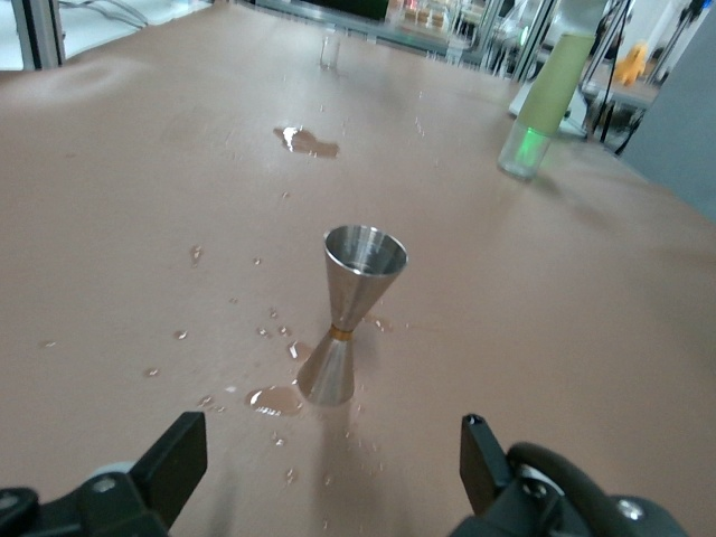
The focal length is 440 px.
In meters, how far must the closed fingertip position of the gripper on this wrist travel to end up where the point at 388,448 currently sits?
0.13

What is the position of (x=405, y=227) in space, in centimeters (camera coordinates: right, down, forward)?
(5.3, -5.5, 52.5)

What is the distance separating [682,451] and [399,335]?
24.1 cm

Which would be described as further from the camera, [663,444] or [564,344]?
[564,344]

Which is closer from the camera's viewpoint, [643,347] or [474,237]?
[643,347]

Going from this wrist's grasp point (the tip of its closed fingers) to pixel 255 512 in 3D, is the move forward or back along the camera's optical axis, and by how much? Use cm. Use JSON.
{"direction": "forward", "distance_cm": 6.7}

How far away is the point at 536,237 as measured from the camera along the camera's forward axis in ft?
1.95

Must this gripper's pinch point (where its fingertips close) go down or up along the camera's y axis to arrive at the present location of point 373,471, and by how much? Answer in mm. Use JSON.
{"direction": "down", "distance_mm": 60}

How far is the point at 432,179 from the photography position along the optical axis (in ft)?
2.20

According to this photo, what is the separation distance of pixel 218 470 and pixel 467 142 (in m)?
0.80

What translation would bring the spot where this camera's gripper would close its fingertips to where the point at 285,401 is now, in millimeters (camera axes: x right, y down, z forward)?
(-40, 24, 127)

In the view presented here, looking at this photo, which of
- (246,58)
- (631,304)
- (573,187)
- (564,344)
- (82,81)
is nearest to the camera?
(564,344)

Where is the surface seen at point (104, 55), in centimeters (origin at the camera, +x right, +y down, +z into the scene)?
(-46.3, -39.3, 77.5)

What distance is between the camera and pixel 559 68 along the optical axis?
2.238ft

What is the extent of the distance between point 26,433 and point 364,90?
3.185 ft

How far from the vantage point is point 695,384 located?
414 millimetres

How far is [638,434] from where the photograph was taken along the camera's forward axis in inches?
13.53

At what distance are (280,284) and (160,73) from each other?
608 millimetres

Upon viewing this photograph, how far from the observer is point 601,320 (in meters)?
0.47

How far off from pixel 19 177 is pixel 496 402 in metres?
0.48

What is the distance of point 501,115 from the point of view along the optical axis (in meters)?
1.17

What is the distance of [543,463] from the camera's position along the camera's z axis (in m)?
0.11

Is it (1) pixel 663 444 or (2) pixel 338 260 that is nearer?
(2) pixel 338 260

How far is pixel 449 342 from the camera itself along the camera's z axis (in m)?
0.38

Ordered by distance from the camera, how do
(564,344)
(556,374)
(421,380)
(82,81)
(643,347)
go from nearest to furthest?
(421,380) → (556,374) → (564,344) → (643,347) → (82,81)

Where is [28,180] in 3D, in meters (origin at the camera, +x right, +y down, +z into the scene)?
(-0.323, -0.090, 0.417)

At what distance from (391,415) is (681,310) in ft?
1.44
